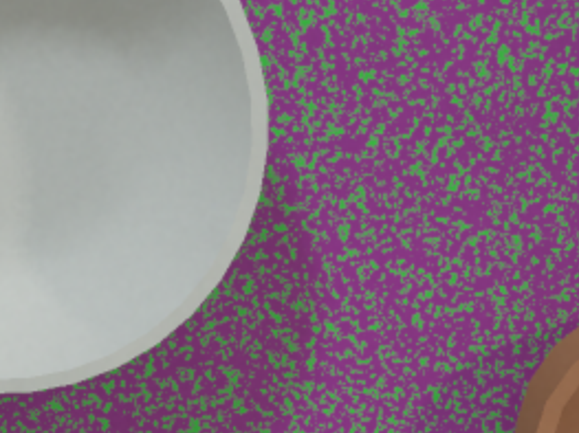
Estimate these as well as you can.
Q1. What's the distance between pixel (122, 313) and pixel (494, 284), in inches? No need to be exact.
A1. ~3 in

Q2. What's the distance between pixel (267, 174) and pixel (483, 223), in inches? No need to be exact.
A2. ~2 in

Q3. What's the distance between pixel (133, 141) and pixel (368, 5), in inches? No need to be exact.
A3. ~2 in

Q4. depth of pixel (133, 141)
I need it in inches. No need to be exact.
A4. Maybe 8 in.

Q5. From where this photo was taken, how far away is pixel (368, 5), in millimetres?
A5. It's 214 mm away.

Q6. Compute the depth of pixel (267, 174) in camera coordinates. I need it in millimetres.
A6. 220 mm.

